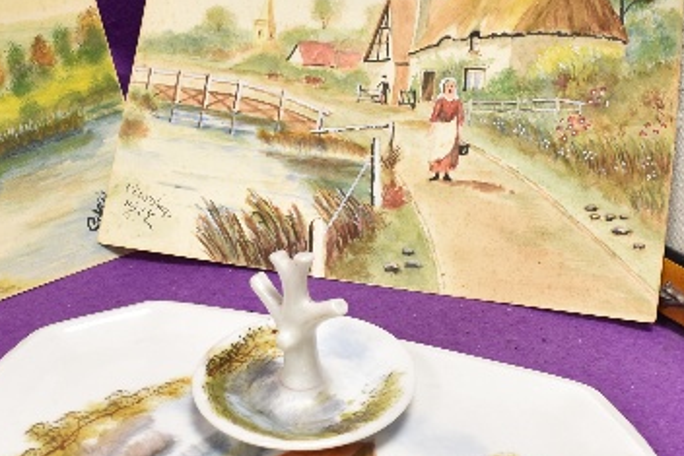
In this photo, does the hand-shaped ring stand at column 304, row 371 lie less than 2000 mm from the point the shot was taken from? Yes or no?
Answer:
yes
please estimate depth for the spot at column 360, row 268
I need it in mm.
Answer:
1081
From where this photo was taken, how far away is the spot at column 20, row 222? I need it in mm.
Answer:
1086
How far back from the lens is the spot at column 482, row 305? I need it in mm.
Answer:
1066
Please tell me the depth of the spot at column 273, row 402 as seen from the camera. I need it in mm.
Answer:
965
